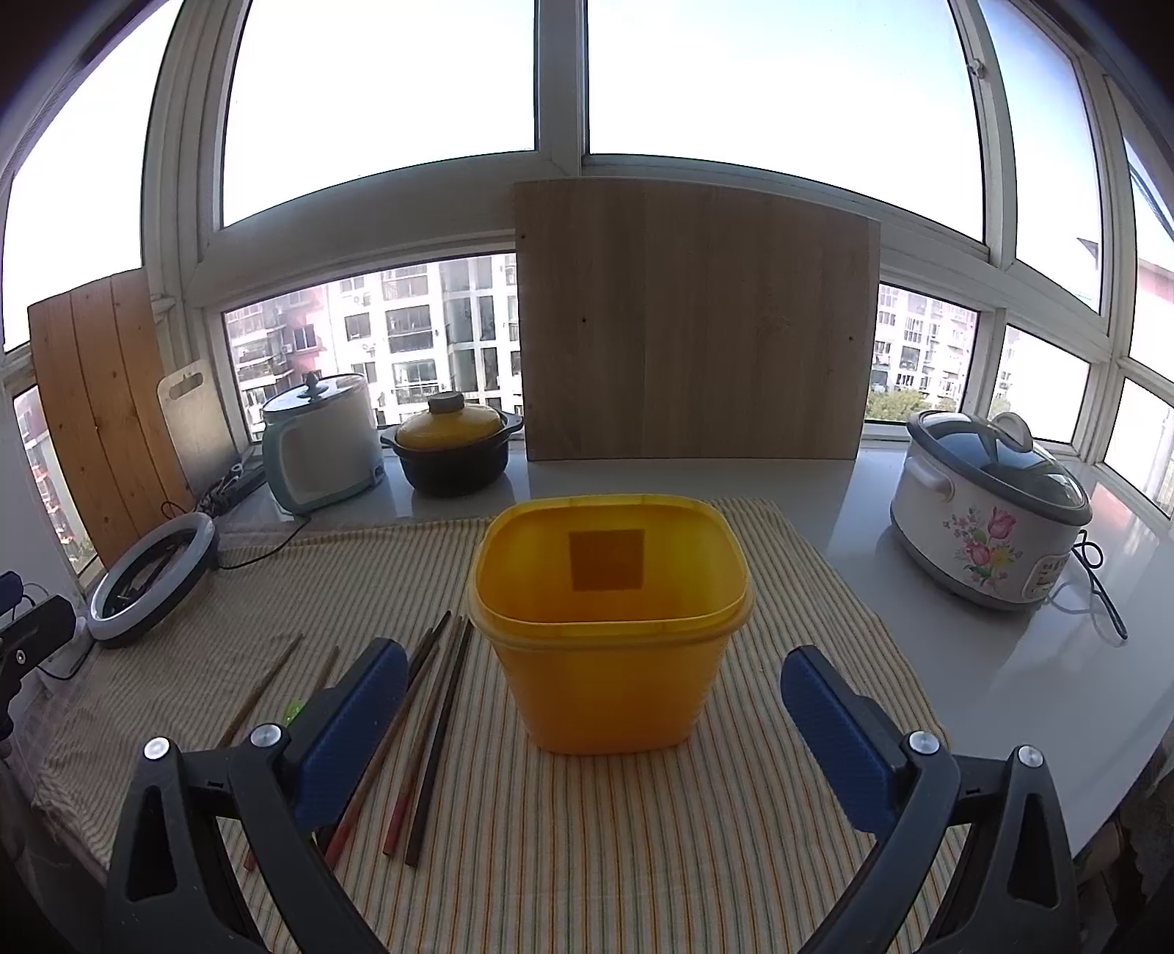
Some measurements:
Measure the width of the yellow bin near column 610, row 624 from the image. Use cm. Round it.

12 cm

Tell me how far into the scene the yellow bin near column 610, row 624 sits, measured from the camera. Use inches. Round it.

7 in

